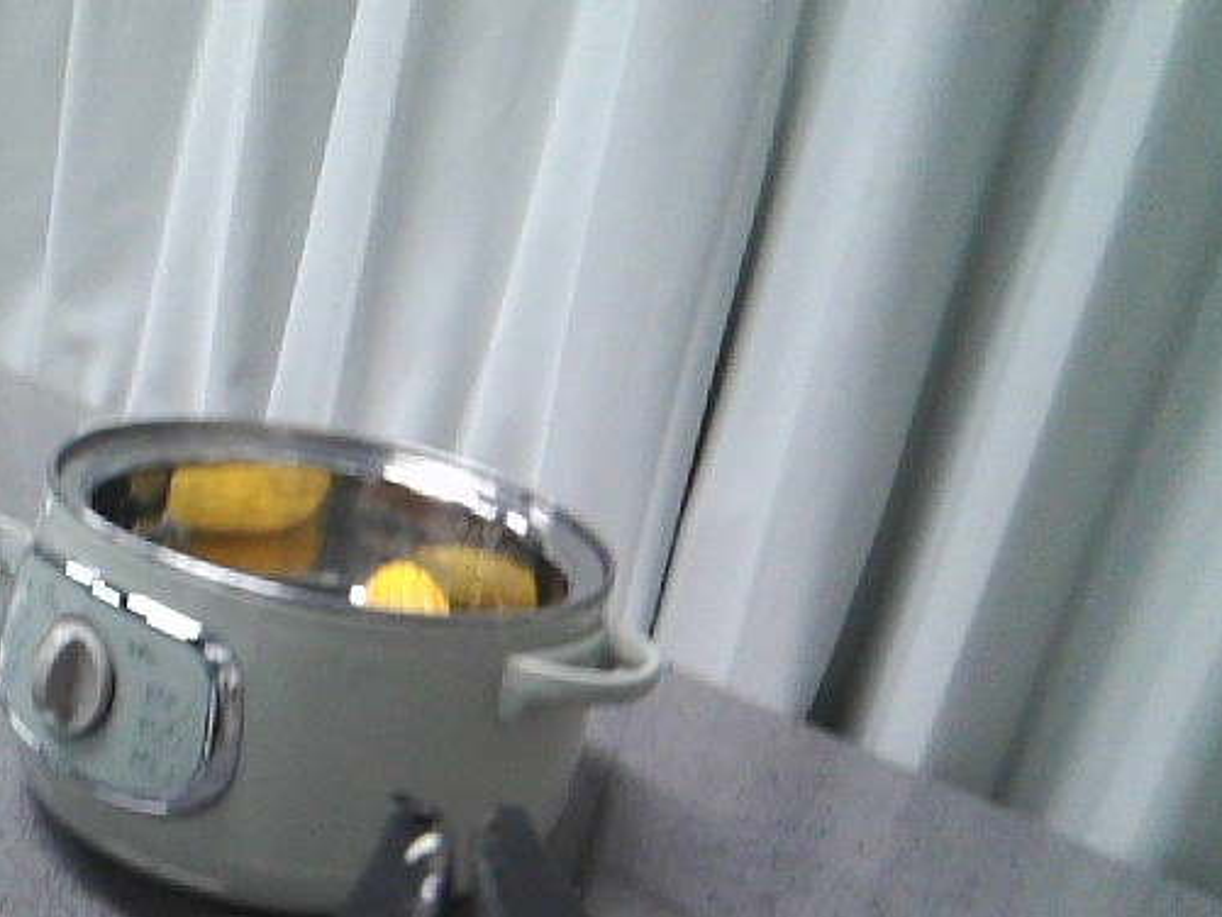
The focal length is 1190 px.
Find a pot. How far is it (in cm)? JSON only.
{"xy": [276, 627], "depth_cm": 40.0}
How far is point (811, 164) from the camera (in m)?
0.714
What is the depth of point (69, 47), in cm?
107.0
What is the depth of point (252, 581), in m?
0.401
